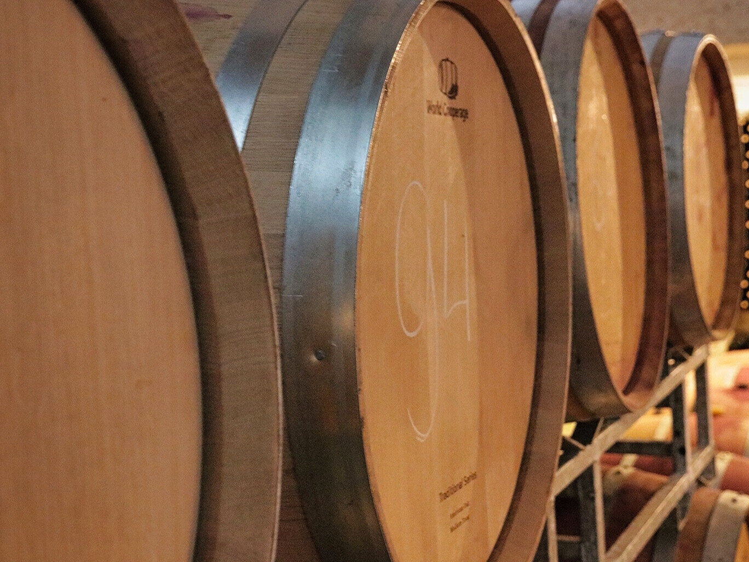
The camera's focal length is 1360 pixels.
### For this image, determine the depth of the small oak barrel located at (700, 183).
roughly 2.536 meters

